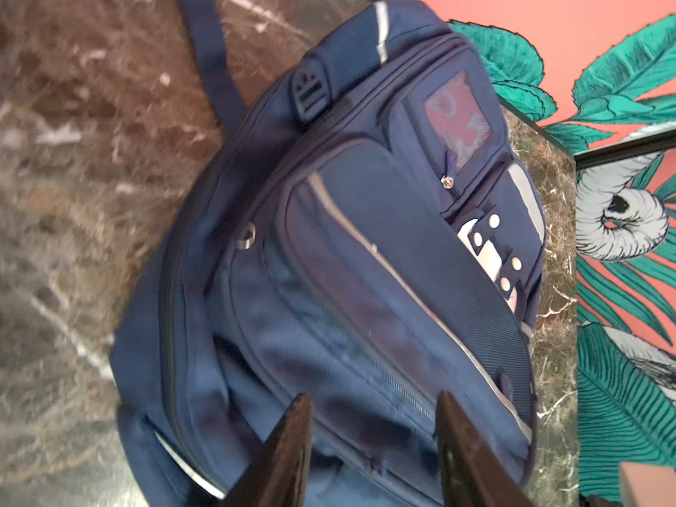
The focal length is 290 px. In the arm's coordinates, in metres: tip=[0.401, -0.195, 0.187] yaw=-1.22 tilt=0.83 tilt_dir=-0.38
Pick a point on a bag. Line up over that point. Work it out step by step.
Bag: pixel (318, 241)
Where the gripper would land: (296, 364)
Offset right in the picture ≈ 0.007 m
Offset up in the picture ≈ 0.059 m
Picture right, in the arm's axes = (cos(yaw), sin(yaw)) = (cos(-1.22), sin(-1.22)) = (0.344, -0.939)
Picture up, in the arm's axes = (-sin(yaw), cos(yaw)) = (0.939, 0.344)
Move = offset right × picture right + offset up × picture up = 0.007 × (0.344, -0.939) + 0.059 × (0.939, 0.344) = (0.058, 0.014) m
Target = tip + move = (0.401, -0.195) + (0.058, 0.014) = (0.459, -0.181) m
Length of the move = √(0.058² + 0.014²) = 0.060 m
Lined up before moving (within 0.02 m)? 0.060 ≥ 0.02, so no
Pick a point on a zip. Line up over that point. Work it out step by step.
Zip: pixel (316, 182)
Where the gripper would land: (296, 364)
Offset right in the picture ≈ 0.008 m
Offset up in the picture ≈ 0.091 m
Picture right, in the arm's axes = (cos(yaw), sin(yaw)) = (cos(-1.22), sin(-1.22)) = (0.344, -0.939)
Picture up, in the arm's axes = (-sin(yaw), cos(yaw)) = (0.939, 0.344)
Move = offset right × picture right + offset up × picture up = 0.008 × (0.344, -0.939) + 0.091 × (0.939, 0.344) = (0.088, 0.024) m
Target = tip + move = (0.401, -0.195) + (0.088, 0.024) = (0.489, -0.171) m
Length of the move = √(0.088² + 0.024²) = 0.091 m
Lined up before moving (within 0.02 m)? 0.091 ≥ 0.02, so no
